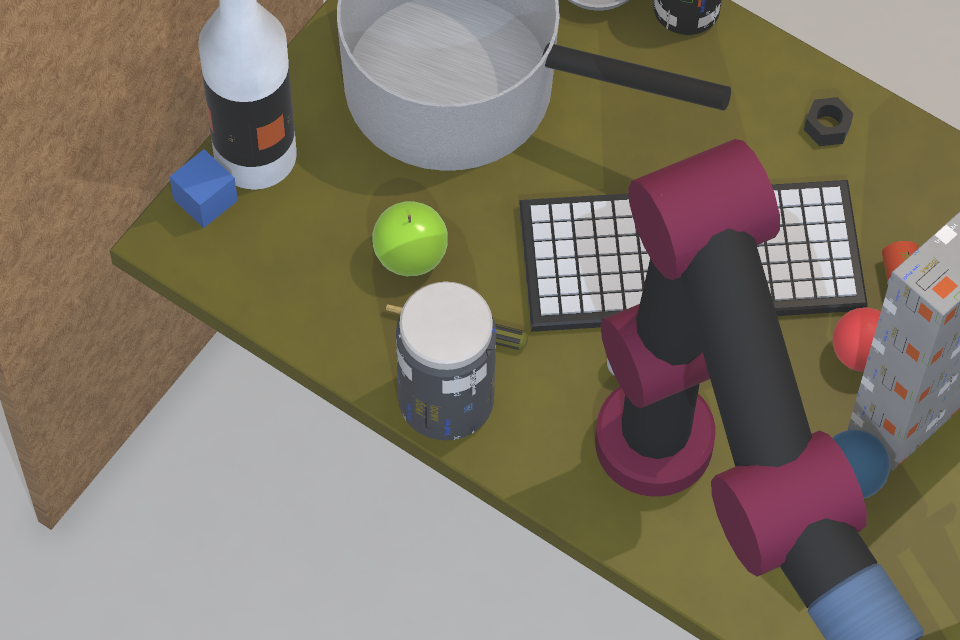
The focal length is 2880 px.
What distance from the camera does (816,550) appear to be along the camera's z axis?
6.688 feet

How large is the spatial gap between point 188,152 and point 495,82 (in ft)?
1.924

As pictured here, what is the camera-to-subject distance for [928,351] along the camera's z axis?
2308mm

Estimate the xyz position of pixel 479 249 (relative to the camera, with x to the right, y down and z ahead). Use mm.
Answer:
(0, -64, 2606)

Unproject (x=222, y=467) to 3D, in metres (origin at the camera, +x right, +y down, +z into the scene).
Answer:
(-0.309, 0.177, 3.459)

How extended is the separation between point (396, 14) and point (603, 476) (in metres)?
0.511

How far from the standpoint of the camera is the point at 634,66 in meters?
2.546

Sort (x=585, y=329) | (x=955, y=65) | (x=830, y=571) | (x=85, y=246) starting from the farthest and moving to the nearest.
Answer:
(x=955, y=65)
(x=85, y=246)
(x=585, y=329)
(x=830, y=571)

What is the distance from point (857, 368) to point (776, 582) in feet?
0.684

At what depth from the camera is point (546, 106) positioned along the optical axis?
266.6 centimetres

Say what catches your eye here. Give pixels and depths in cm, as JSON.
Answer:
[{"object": "jar", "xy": [446, 361], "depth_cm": 238.6}, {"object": "cube", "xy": [203, 188], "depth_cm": 258.5}]

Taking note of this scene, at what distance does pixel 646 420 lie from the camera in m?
2.412

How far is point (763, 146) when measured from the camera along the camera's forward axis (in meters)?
2.659

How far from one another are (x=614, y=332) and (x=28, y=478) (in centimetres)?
117.9

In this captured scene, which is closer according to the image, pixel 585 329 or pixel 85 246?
pixel 585 329

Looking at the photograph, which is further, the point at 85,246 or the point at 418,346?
the point at 85,246

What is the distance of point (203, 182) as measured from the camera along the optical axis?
258.8cm

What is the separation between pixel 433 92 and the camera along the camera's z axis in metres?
2.679
